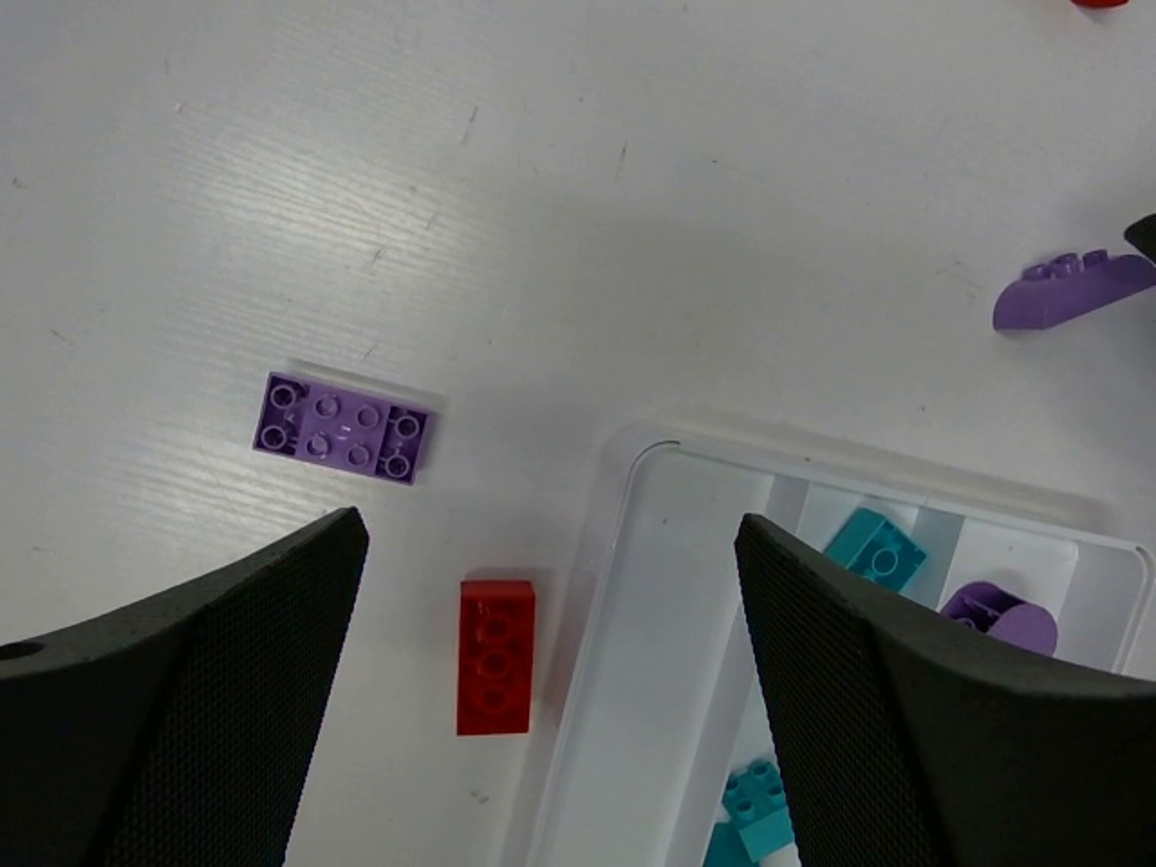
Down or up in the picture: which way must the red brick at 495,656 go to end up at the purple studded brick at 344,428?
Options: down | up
up
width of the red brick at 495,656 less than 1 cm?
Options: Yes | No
No
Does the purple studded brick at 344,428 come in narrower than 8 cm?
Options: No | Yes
Yes
